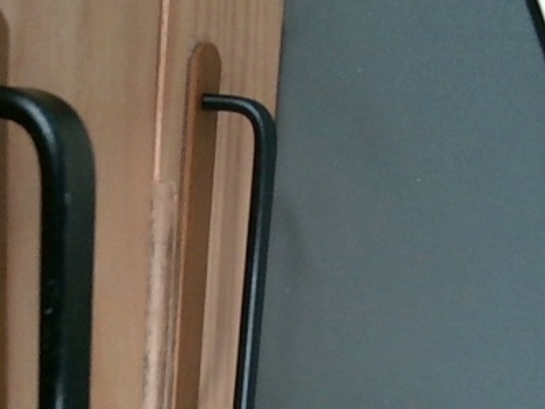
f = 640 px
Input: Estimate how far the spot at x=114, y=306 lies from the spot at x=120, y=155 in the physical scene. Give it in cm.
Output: around 5.4 cm
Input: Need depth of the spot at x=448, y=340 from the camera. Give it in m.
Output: around 0.390 m
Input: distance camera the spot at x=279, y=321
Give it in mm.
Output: around 418 mm
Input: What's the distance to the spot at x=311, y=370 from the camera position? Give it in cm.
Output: around 41.6 cm
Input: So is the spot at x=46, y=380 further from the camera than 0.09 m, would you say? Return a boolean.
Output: true
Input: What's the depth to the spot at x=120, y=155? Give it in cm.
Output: around 21.3 cm
